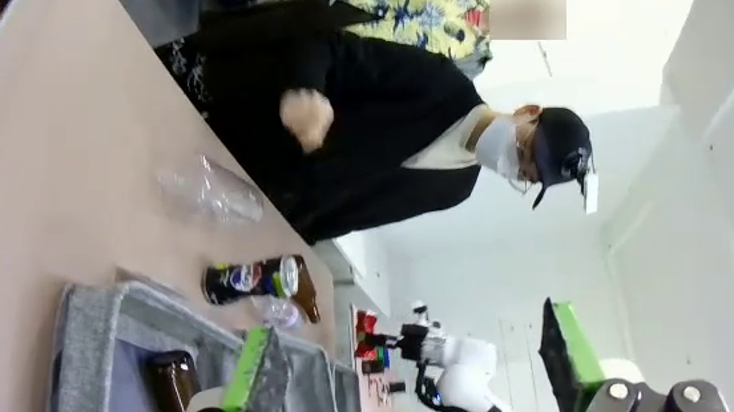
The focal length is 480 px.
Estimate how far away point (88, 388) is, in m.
0.31
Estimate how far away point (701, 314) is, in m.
2.24
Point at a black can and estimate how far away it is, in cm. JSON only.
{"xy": [271, 277], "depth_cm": 63.7}
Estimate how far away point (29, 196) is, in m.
0.34
